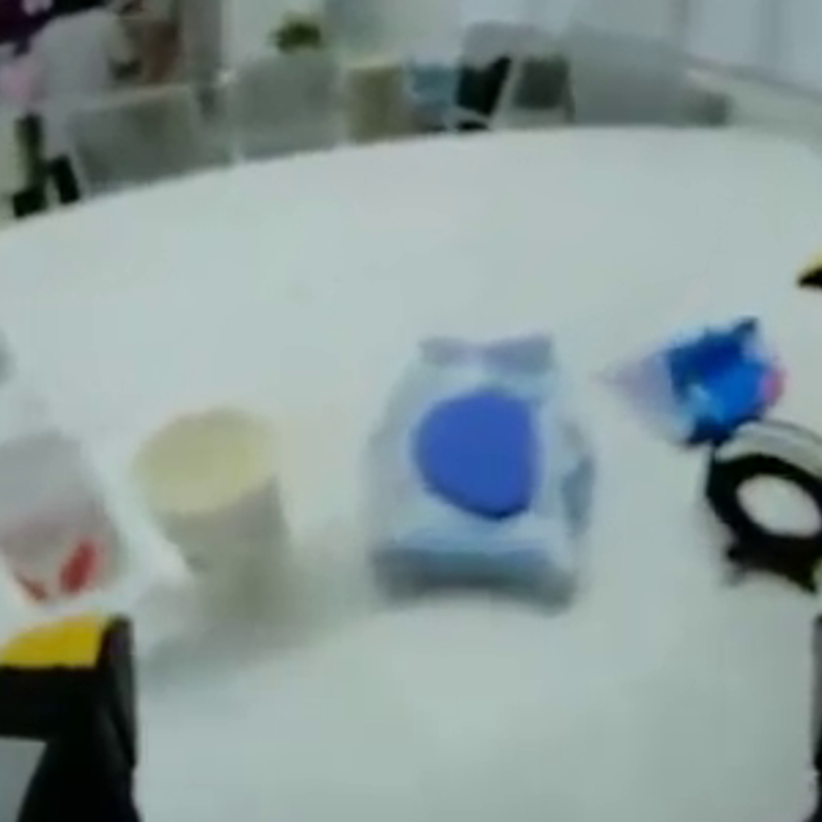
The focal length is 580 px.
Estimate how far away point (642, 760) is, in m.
0.21
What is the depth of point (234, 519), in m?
0.23
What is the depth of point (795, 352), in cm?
49.3
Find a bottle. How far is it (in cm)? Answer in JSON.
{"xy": [28, 489], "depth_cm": 16.5}
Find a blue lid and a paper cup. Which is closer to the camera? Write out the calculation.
Blue lid: pixel (480, 434), depth ~ 37.1 cm
Paper cup: pixel (206, 472), depth ~ 23.8 cm
Depths: 23.8 < 37.1
Closer to the camera: paper cup
